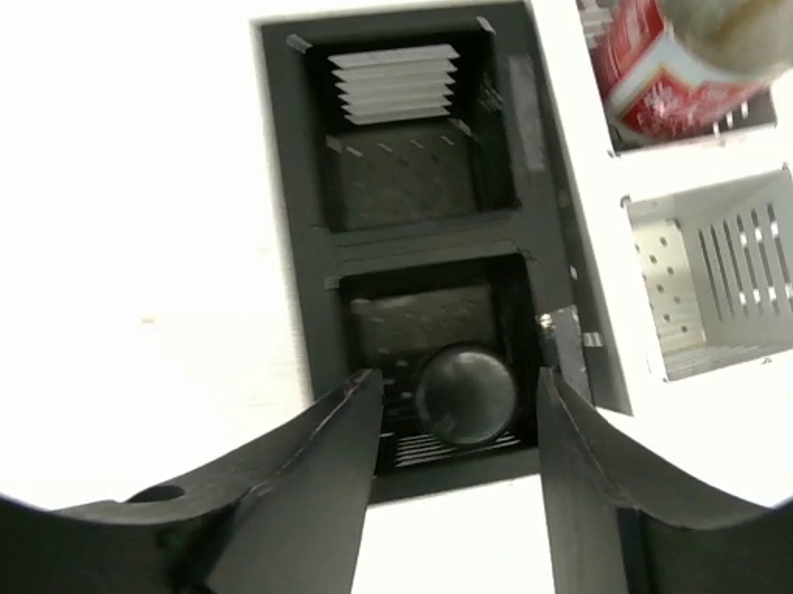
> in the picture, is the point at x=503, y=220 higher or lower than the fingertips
higher
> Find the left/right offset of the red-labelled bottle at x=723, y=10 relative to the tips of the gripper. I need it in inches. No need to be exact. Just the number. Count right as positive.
+3
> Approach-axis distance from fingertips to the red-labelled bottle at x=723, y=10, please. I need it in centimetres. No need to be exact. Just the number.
11
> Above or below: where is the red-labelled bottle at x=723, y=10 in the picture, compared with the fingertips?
above
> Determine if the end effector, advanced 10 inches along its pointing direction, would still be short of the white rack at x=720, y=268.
no
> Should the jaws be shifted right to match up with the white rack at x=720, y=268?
yes
